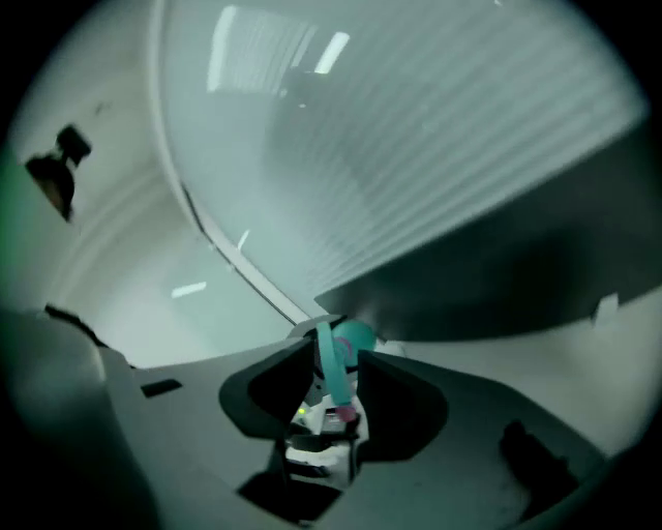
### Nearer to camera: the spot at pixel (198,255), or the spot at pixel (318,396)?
the spot at pixel (318,396)

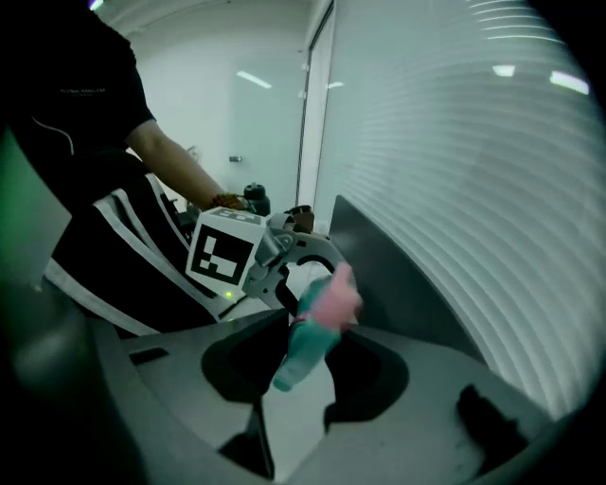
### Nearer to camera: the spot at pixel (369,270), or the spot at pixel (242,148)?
the spot at pixel (369,270)

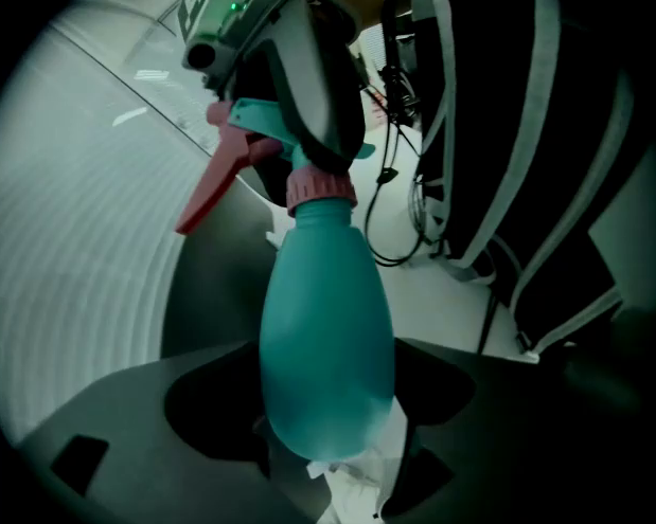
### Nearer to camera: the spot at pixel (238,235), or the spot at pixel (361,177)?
the spot at pixel (238,235)

